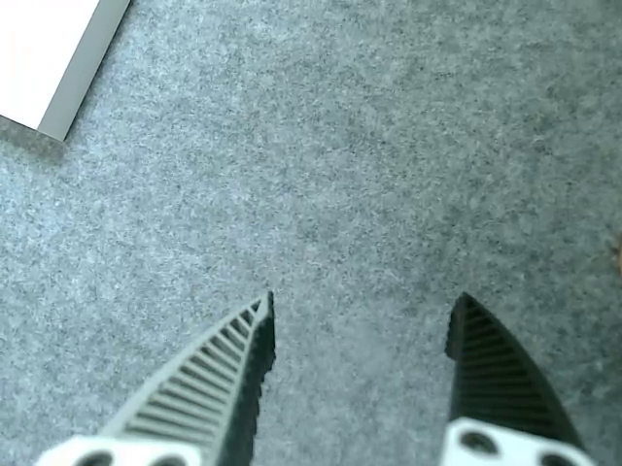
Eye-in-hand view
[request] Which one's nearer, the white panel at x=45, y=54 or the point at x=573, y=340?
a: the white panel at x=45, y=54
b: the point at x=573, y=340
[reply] b
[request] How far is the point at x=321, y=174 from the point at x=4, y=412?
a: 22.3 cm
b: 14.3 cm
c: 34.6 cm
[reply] a
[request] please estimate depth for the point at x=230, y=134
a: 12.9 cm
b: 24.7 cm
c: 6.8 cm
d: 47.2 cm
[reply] b
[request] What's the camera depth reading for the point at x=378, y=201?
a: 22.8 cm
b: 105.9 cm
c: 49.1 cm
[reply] a
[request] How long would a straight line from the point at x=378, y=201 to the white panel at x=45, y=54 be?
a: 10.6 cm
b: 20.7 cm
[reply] b
